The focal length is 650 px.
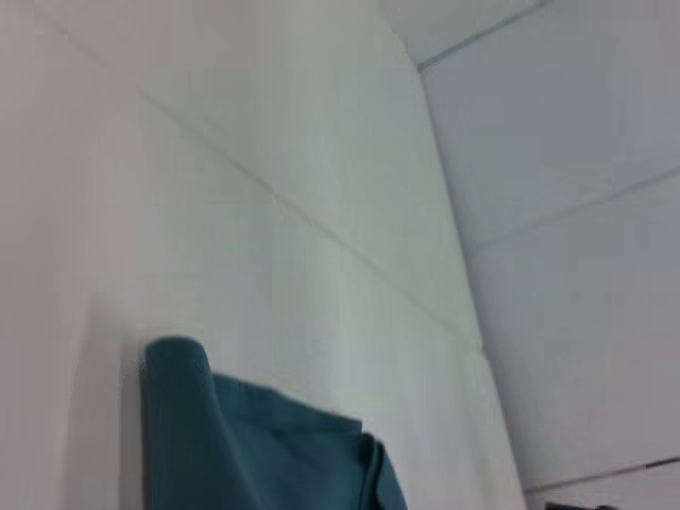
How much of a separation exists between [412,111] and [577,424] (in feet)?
1.812

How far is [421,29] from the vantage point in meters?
1.152

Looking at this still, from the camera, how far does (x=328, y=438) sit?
1.564 ft

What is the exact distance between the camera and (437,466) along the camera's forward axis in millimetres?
650

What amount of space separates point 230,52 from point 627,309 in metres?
0.659

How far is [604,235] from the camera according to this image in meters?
0.960

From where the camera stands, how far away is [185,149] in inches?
17.59

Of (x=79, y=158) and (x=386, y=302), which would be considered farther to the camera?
(x=386, y=302)

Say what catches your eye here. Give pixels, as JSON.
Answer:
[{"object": "shirt", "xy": [245, 447]}]

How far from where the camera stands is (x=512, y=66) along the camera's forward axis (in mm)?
1127

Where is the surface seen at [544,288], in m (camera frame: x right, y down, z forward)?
(0.319, 0.045, 0.983)

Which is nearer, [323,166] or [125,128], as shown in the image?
[125,128]

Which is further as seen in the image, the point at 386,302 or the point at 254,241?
the point at 386,302

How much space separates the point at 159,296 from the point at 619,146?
0.836 meters

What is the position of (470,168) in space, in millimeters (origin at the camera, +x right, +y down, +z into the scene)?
(235, -156, 1115)

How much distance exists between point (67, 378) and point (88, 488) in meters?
0.049

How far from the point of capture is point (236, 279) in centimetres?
44.5

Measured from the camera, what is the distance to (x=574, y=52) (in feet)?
3.517
